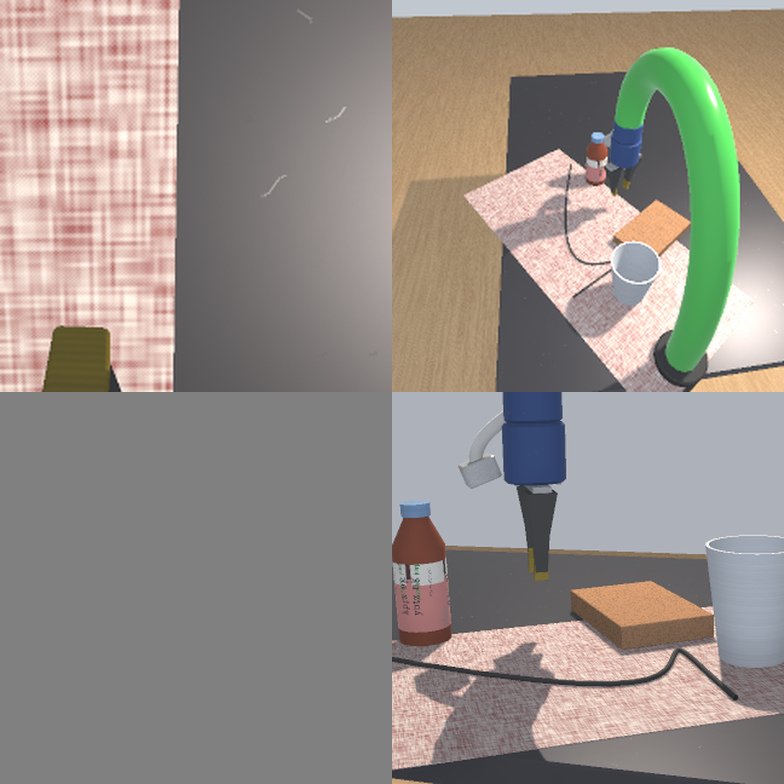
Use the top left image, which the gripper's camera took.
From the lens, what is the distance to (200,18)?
159 millimetres

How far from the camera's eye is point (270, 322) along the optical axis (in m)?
0.175

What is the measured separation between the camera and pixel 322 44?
163mm

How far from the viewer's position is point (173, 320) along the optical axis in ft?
0.565

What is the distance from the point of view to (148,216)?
0.545 ft

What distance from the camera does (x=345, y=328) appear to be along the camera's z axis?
0.583 feet
